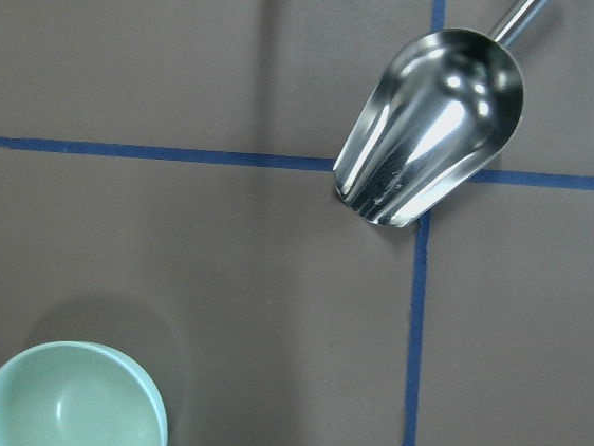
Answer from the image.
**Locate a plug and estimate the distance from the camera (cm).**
not in frame

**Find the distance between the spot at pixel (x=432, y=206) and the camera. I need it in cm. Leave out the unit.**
37.3

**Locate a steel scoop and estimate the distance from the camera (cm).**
(x=433, y=125), 35.3 cm

